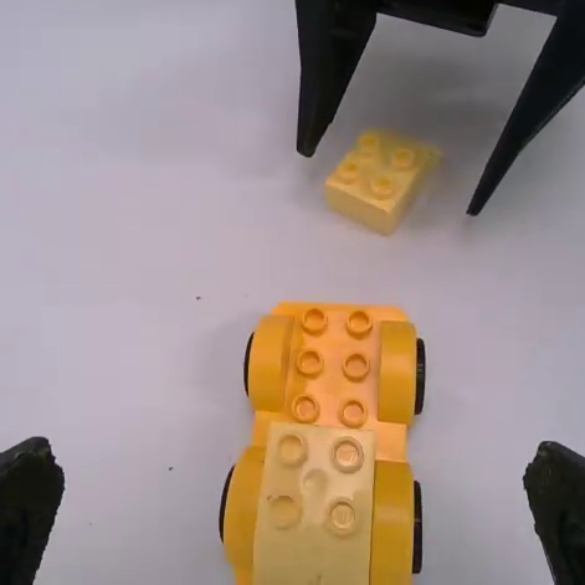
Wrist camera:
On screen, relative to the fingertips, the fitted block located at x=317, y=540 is lower.
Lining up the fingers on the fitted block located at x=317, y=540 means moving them 0.01 meters right and 0.04 meters down.
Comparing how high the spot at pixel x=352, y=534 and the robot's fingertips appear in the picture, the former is lower.
